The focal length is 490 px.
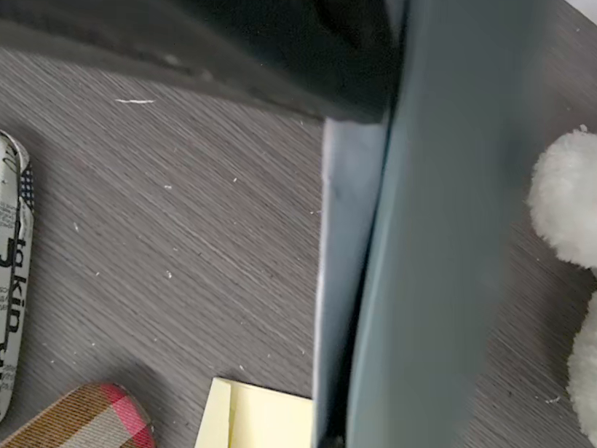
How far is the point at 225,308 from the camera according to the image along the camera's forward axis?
31.3 cm

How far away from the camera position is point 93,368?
29.7 cm

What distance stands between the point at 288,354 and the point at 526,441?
165 mm

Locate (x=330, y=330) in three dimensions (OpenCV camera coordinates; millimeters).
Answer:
(6, 18, 90)

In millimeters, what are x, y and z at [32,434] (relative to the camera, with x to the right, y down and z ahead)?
(-124, 92, 258)

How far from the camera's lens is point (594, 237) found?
228 mm

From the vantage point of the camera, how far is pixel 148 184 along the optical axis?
32.7cm

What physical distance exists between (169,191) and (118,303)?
70 millimetres

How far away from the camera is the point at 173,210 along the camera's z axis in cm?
32.5

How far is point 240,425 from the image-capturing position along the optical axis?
11.60 inches

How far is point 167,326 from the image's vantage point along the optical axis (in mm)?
307

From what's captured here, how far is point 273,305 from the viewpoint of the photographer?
317 millimetres

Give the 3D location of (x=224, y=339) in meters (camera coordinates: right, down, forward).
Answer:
(-0.042, 0.064, 0.309)

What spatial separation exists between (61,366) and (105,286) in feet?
0.15

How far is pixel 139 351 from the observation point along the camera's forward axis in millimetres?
302
